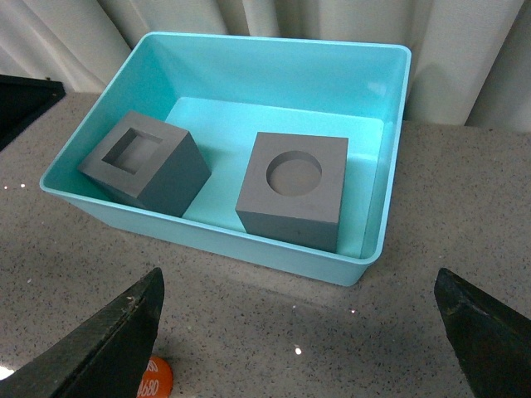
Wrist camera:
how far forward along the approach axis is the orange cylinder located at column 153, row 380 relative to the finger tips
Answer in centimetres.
8.9 cm

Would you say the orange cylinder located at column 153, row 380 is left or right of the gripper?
left

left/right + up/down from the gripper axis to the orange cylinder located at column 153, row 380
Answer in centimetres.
left: 10.4 cm and down: 20.0 cm

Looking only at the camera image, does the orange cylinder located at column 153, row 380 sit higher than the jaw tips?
no

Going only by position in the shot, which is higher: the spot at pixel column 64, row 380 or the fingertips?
the fingertips

